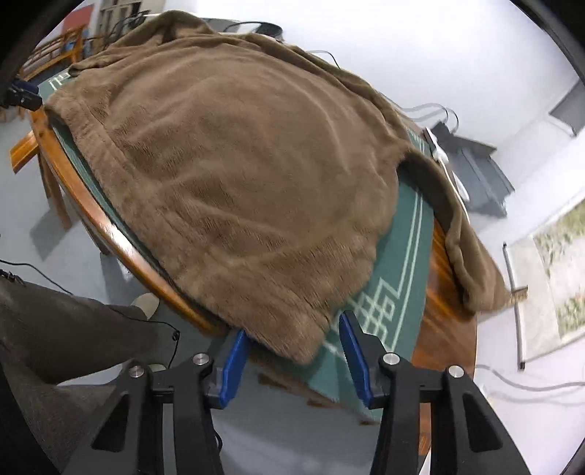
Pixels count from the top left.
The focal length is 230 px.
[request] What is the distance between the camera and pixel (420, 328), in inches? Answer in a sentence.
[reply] The depth of pixel (420, 328) is 7.6in.
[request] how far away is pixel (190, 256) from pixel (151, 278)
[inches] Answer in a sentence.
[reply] As the crow flies, pixel (151, 278) to pixel (190, 256) is 1.0in.
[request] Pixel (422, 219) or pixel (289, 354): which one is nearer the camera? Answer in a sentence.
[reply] Between pixel (422, 219) and pixel (289, 354), the lens is nearest to pixel (289, 354).
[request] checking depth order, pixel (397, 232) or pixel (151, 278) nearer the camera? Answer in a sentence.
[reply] Checking pixel (397, 232) against pixel (151, 278), the one with less depth is pixel (151, 278).
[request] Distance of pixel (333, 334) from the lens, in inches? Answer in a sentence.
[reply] The range from the camera to pixel (333, 334) is 5.4in.
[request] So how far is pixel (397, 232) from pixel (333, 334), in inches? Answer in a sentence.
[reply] The segment joining pixel (397, 232) and pixel (333, 334) has a length of 5.9in.
